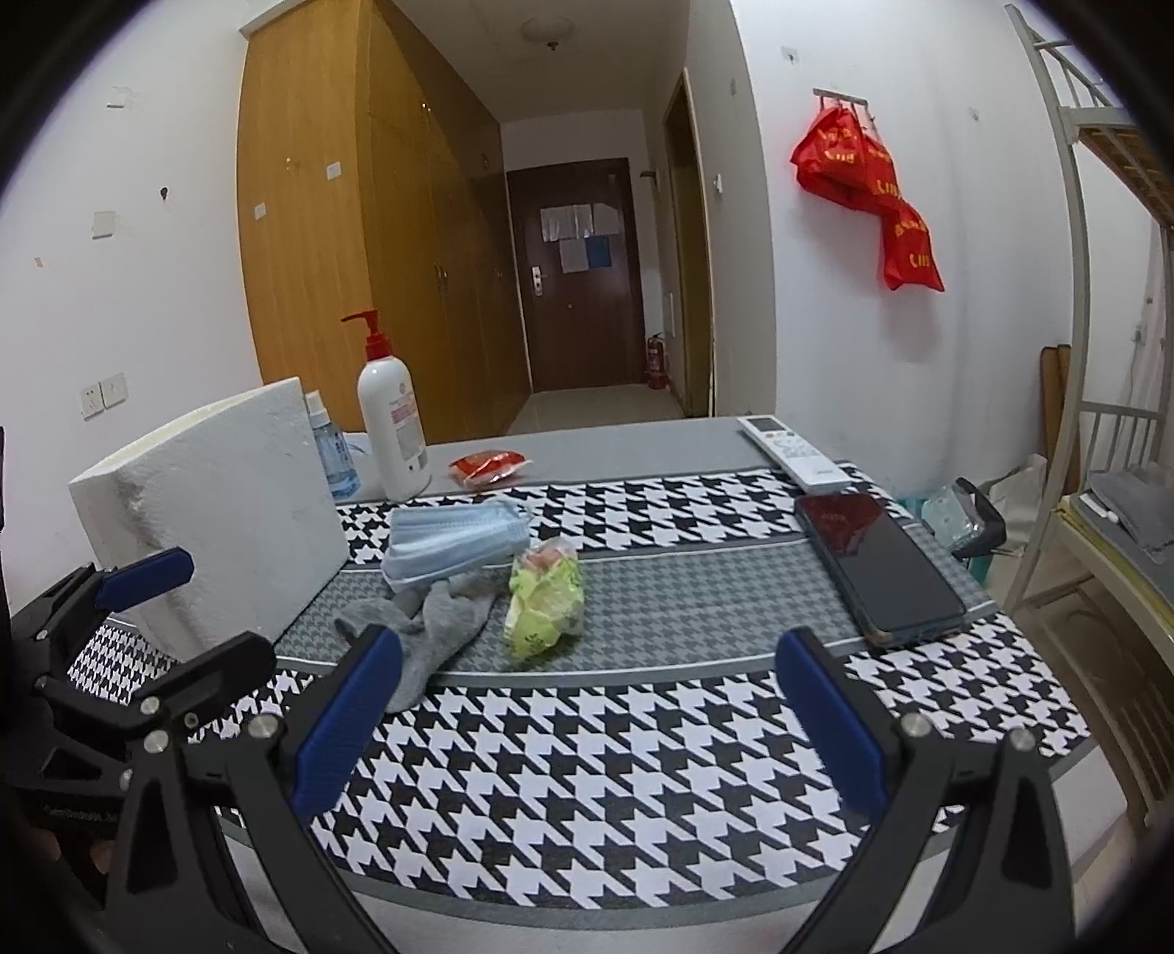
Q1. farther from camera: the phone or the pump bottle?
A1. pump bottle

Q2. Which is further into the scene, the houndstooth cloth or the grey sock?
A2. grey sock

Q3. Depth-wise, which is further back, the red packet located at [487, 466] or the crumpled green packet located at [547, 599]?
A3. red packet

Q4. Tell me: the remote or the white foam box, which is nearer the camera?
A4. white foam box

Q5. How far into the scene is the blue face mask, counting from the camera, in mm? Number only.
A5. 259

